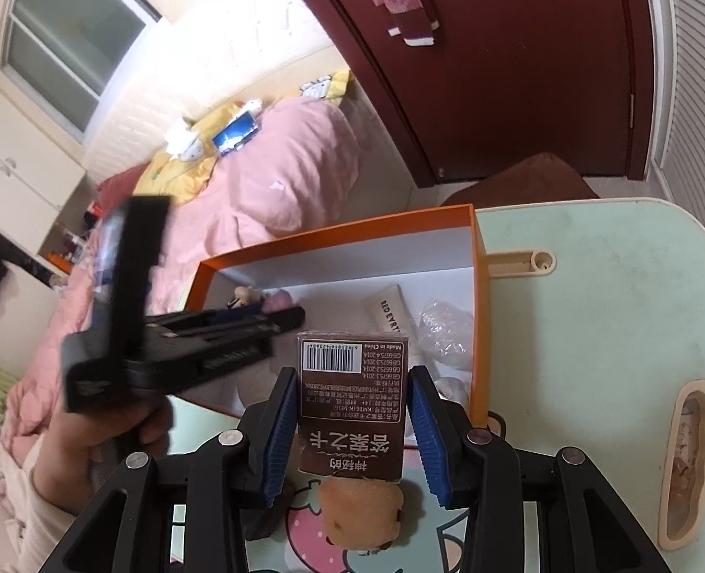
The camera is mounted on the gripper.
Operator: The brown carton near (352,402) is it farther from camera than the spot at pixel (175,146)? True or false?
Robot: false
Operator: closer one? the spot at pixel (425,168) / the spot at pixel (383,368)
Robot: the spot at pixel (383,368)
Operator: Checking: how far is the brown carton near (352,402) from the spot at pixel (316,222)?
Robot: 54.7 centimeters
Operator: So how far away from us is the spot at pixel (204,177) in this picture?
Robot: 81.2 centimeters
